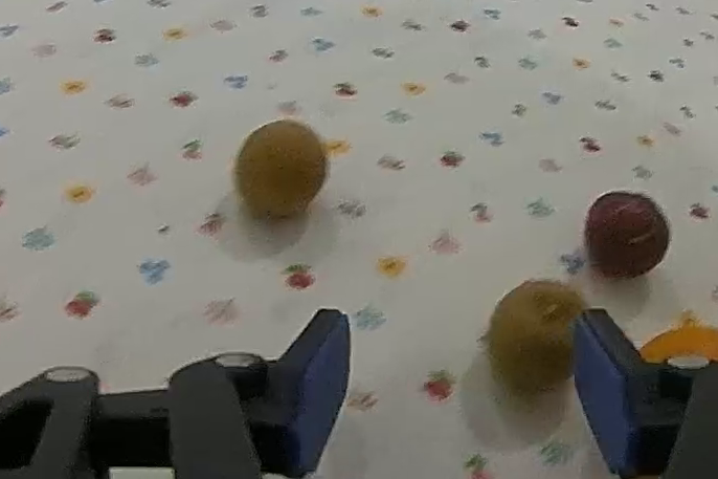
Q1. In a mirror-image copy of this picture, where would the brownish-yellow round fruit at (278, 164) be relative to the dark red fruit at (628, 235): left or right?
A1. Right.

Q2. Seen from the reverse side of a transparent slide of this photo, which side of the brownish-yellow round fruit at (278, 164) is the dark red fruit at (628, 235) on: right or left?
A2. Left.

